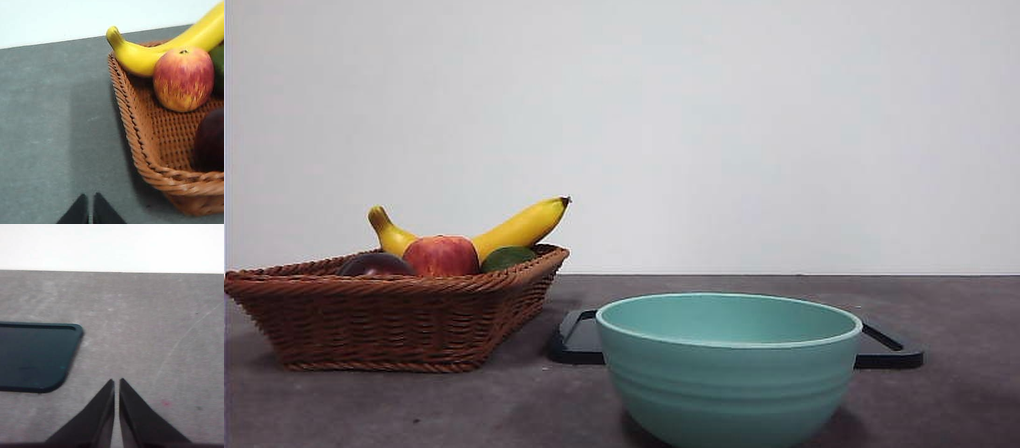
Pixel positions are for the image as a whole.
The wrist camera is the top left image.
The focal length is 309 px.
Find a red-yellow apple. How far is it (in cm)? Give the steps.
Location: (183, 78)
Endpoints: (183, 48), (183, 111)
Span in the image = 111 - 48 = 63 px
Real span: about 7.2 cm
Distance = focal length * real span / span in the image = 309 * 7.2 / 63 = 35.3 cm
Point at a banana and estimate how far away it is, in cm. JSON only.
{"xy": [188, 34], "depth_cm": 40.6}
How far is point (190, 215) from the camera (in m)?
0.252
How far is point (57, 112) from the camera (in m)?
0.430
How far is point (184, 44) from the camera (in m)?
0.401
